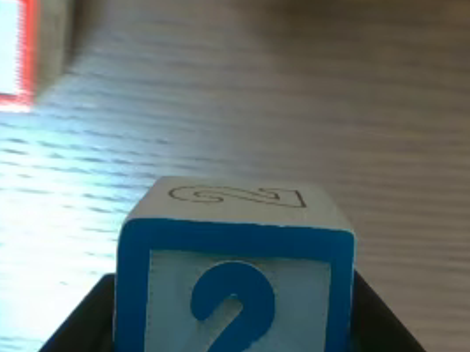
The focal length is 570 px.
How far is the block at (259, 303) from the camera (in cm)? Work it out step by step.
Real span: about 3.0 cm
Endpoints: (117, 300), (349, 306)
Span in pixels = sqrt((349 - 117)^2 + (306 - 300)^2) = 232 px
Distance = focal length * real span / span in pixels = 570 * 3.0 / 232 = 7.4 cm
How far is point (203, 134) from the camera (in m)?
0.163
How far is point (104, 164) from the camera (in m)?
0.166
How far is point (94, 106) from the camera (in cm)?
16.1
